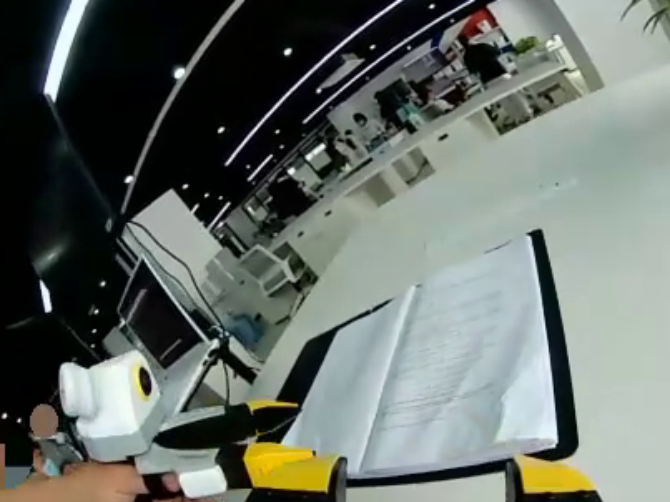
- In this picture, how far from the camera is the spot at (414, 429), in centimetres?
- 27.4 centimetres
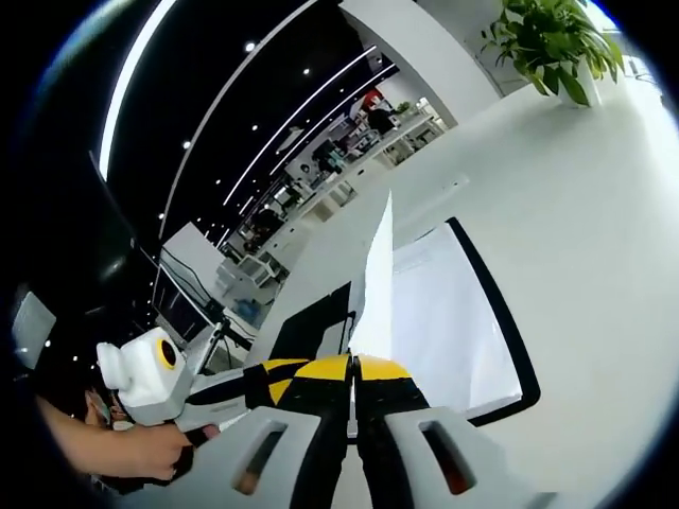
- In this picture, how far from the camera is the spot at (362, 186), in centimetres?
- 236.0 centimetres
